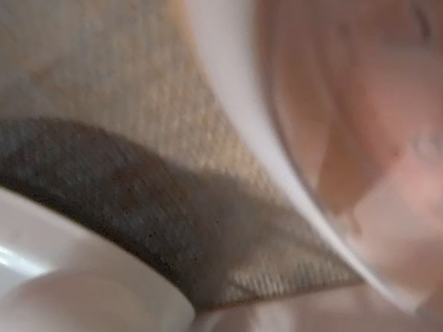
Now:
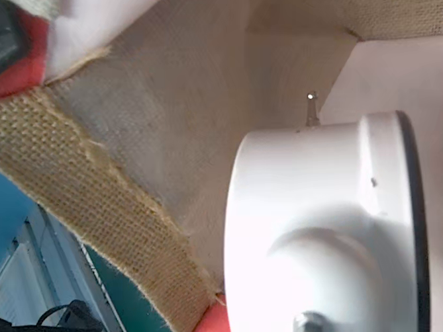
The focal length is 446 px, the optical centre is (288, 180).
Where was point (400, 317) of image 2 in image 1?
moved
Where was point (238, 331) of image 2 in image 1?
out of view
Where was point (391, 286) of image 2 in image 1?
moved
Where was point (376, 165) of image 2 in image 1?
moved
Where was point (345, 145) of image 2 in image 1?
moved
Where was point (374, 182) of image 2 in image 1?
moved
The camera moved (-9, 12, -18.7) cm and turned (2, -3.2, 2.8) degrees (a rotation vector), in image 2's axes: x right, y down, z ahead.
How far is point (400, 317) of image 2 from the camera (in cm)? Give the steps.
In image 1: it moved, so can't triangulate
Depth ≈ 10.9 cm
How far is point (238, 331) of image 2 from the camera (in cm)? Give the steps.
In image 1: out of view, so can't triangulate
Depth ≈ 11.1 cm
